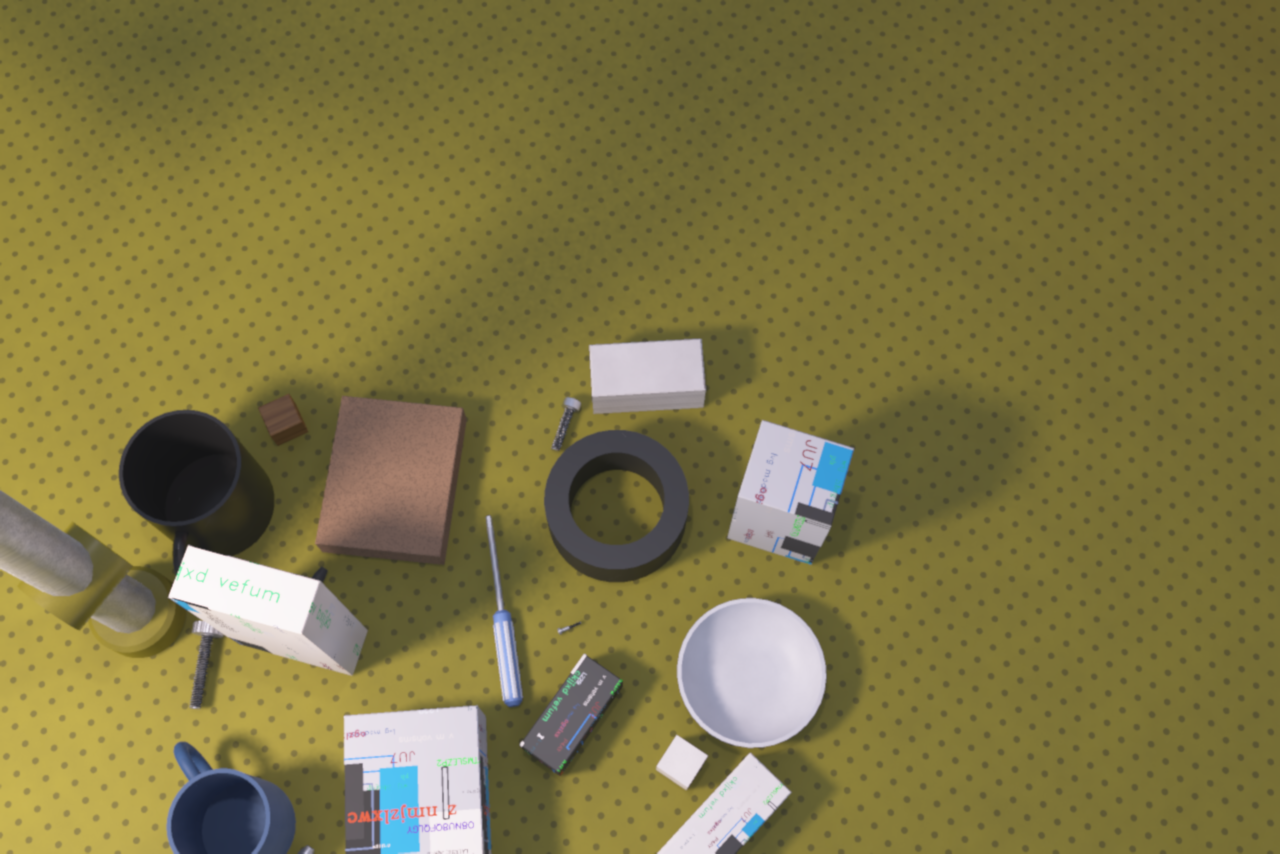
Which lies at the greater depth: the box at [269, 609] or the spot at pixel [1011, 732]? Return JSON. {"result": "spot at pixel [1011, 732]"}
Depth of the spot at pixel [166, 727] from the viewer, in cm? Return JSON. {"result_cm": 110.2}
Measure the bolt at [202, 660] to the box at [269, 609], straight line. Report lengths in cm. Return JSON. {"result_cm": 19.1}
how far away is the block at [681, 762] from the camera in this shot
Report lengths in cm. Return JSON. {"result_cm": 106.9}
